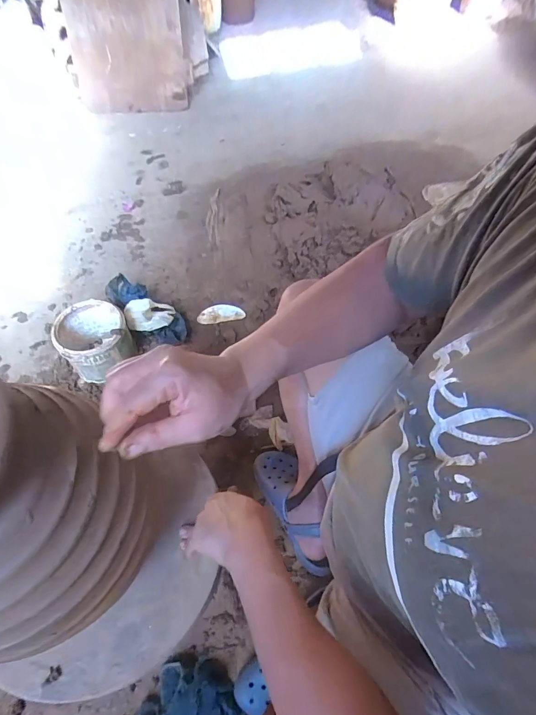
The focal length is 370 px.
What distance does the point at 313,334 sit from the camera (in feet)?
1.369

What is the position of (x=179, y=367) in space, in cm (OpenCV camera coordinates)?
(-7.2, 1.3, 29.5)

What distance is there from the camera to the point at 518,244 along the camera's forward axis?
0.256 metres

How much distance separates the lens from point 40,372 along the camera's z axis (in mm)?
1010

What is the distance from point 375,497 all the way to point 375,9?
8.269 ft

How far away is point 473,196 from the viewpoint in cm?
33.1

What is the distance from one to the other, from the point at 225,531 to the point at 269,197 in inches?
44.65

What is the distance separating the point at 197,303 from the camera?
3.788 ft

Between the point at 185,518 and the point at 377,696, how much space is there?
0.334m

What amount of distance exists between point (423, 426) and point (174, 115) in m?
1.869

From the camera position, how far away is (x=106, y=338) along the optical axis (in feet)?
3.477

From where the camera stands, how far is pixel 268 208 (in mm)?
1287

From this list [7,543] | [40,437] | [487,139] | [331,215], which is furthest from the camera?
[487,139]

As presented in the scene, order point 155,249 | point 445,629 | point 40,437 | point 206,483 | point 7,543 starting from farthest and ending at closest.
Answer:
1. point 155,249
2. point 206,483
3. point 40,437
4. point 7,543
5. point 445,629

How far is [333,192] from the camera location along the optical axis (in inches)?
47.54

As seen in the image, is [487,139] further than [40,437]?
Yes

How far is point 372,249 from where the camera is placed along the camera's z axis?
1.456ft

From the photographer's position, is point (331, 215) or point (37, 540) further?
point (331, 215)

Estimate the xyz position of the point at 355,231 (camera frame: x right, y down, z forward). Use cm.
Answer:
(23.2, -31.6, 110.1)

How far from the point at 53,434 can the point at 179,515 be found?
270 millimetres

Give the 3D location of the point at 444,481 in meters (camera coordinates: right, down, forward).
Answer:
(0.114, 0.085, 0.232)

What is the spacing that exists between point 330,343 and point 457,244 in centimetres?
14.8
